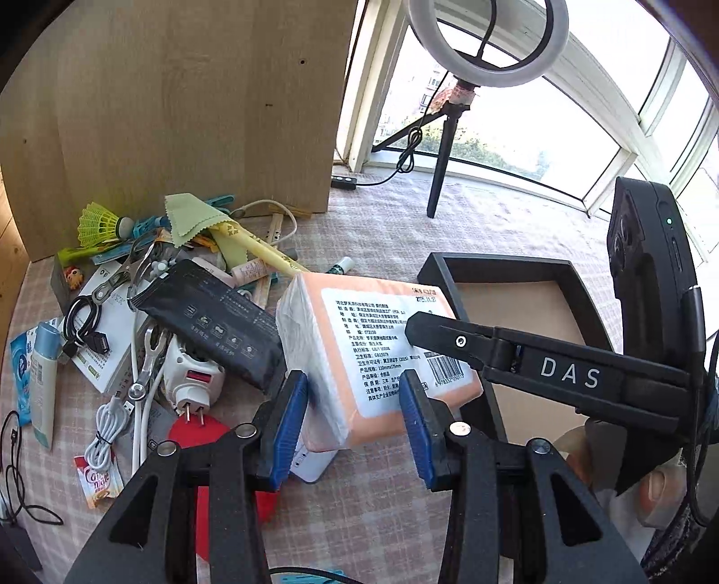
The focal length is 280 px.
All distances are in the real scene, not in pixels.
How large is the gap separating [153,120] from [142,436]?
0.33 meters

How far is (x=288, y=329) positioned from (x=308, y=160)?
25.2 cm

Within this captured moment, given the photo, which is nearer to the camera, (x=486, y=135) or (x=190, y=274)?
(x=190, y=274)

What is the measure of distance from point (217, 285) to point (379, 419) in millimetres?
193

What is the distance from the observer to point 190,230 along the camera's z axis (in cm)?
23.8

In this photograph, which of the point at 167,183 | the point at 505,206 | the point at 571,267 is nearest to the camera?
the point at 167,183

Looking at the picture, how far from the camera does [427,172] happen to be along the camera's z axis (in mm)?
498

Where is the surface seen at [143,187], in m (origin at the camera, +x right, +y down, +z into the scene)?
(-0.267, -0.148, 0.247)

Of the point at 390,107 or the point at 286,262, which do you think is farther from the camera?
the point at 390,107

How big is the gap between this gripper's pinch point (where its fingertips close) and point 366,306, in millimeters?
37

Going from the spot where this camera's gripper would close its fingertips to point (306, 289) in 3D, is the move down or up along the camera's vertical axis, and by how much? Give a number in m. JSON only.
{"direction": "up", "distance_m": 0.042}

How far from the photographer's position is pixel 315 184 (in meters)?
0.33

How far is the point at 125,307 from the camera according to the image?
20.2 centimetres

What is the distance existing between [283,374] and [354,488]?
0.12 metres

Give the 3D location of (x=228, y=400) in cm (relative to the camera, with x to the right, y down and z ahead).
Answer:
(-11.6, 8.7, 22.2)

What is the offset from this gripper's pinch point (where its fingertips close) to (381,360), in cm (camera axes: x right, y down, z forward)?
(1.3, -0.8, -0.1)

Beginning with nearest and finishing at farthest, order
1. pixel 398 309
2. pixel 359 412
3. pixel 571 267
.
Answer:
pixel 359 412 → pixel 398 309 → pixel 571 267

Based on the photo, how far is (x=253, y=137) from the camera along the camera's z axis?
0.857ft

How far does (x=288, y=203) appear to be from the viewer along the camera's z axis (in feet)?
1.12

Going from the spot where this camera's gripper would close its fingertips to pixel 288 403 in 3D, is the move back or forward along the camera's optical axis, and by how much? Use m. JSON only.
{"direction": "back", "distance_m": 0.038}

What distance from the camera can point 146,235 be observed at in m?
0.24

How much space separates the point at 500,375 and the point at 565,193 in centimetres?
95.9

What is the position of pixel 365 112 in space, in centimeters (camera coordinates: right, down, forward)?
(1.5, -29.2, 34.7)

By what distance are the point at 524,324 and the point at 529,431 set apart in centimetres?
15.5

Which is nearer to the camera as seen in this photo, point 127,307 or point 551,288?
point 127,307

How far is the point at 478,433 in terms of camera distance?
0.245 feet

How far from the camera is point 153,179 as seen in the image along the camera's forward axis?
247mm
